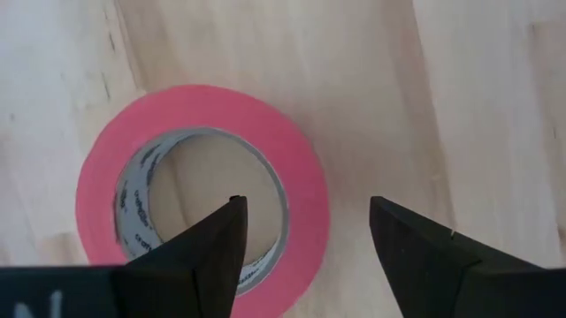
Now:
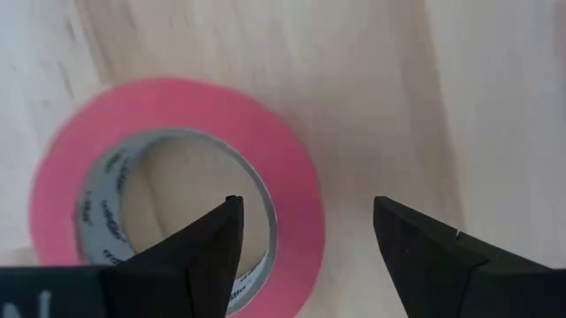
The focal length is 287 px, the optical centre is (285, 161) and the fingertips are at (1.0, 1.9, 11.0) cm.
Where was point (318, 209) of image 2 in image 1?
[325, 201]
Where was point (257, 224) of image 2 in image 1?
[270, 210]
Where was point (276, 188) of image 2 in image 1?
[288, 180]
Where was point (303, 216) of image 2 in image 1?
[312, 206]
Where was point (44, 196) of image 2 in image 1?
[89, 185]
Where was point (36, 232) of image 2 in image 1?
[81, 219]
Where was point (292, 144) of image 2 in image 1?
[303, 142]
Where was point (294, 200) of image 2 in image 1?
[304, 191]
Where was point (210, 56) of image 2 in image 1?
[230, 65]
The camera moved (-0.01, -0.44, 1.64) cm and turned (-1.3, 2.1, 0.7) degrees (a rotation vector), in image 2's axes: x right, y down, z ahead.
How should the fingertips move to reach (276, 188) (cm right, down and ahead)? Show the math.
In image 1: (288, 180)
Lens distortion: small
With the camera's turn undone = (288, 180) rotated by (1.3, -2.1, -0.7) degrees = (278, 173)
Parallax in y = 173 - 188 = -15 px
Pixels from centre = 173 - 161 = 12 px
Depth = (focal length * move down - pixels from centre * move ahead) / parallax = (287 * (-0.44) - 12 * 1.64) / (-15) = (-126.28 - 19.68) / (-15) = -145.96 / (-15) = 9.7 cm
Right of the camera = (x - centre x) * depth / focal length = (276 - 285) * 9.7 / 287 = -0.3 cm
Down from the camera = (y - centre y) * depth / focal length = (188 - 161) * 9.7 / 287 = 0.9 cm
From the fingertips = (right, down, depth) - fingertips = (-0.3, 0.9, 9.7) - (1.0, 1.9, 11.0) = (-1.3, -1.0, -1.3) cm
Would closing now pinch that exact spot? maybe
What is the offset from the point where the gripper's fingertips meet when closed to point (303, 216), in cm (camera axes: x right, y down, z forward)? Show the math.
In image 1: (312, 206)
Lens distortion: small
With the camera's turn undone = (312, 206) rotated by (1.3, -2.1, -0.7) degrees = (302, 199)
Parallax in y = 199 - 216 = -17 px
Pixels from centre = 199 - 161 = 38 px
Depth = (focal length * move down - pixels from centre * move ahead) / parallax = (287 * (-0.44) - 38 * 1.64) / (-17) = (-126.28 - 62.32) / (-17) = -188.6 / (-17) = 11.1 cm
Right of the camera = (x - centre x) * depth / focal length = (303 - 285) * 11.1 / 287 = 0.7 cm
Down from the camera = (y - centre y) * depth / focal length = (216 - 161) * 11.1 / 287 = 2.1 cm
From the fingertips = (right, down, depth) - fingertips = (0.7, 2.1, 11.1) - (1.0, 1.9, 11.0) = (-0.3, 0.2, 0.1) cm
Would closing now pinch that exact spot? yes
